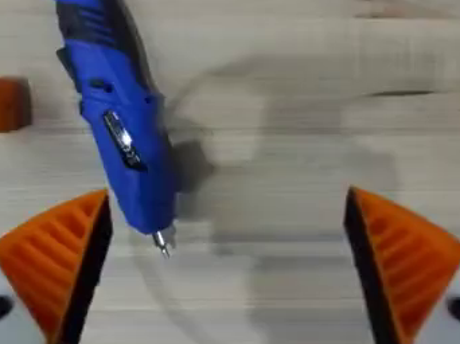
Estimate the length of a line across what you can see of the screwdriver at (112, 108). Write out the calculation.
Real size ≈ 5.7 cm
Edge pixels: (84, 119), (157, 91)
Size in the image = √((157 − 84)² + (119 − 91)²) = 78 px
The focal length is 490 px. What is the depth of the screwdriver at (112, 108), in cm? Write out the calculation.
Distance = focal length × real size / size in the image = 490 × 5.7 / 78 = 35.8 cm
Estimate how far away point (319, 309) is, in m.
0.414
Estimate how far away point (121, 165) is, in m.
0.350
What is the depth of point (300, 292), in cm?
41.1
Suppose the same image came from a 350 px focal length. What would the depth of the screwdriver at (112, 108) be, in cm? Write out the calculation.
Distance = focal length × real size / size in the image = 350 × 5.7 / 78 = 25.6 cm
